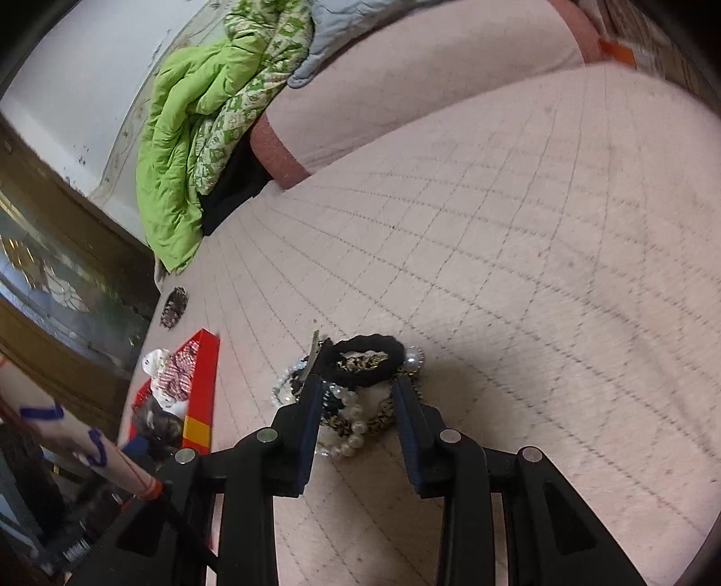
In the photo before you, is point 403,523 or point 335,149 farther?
point 335,149

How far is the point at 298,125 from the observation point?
43.3 centimetres

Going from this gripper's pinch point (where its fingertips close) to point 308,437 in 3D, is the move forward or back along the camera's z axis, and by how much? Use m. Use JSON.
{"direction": "back", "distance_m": 0.047}

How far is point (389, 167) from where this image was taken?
313mm

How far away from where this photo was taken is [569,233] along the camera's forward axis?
139 millimetres

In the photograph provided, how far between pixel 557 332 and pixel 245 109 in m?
0.615

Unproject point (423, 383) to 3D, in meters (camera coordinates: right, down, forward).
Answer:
(0.040, 0.042, 0.156)

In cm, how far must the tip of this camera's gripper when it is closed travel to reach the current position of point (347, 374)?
3.0

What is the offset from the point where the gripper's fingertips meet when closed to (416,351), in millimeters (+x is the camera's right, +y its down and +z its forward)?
(35, -13, 36)

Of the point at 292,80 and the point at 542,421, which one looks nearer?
the point at 542,421

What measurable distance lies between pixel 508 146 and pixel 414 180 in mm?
111

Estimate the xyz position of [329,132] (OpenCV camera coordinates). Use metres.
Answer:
(-0.050, -0.333, 0.436)

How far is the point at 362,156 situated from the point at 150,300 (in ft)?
3.718

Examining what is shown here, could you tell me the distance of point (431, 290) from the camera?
18.8 cm

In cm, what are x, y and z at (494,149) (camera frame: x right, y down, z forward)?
(14.0, -16.5, 22.1)

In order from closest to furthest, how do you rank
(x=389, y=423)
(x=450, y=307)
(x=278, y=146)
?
(x=389, y=423) < (x=450, y=307) < (x=278, y=146)

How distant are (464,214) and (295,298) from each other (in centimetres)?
17.9

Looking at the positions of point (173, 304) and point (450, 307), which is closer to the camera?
point (450, 307)

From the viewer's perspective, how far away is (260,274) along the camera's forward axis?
358 millimetres

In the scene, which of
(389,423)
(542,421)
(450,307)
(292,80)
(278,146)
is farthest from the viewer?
(278,146)

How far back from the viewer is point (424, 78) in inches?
13.01

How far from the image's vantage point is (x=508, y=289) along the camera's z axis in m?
0.152

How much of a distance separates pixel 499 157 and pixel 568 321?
0.181m

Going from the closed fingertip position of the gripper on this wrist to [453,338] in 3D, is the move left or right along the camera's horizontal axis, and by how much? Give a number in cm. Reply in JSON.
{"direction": "right", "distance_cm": 5.8}

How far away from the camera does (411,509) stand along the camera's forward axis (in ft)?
0.381

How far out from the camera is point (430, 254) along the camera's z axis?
0.204 meters

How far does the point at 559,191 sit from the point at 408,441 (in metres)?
0.208
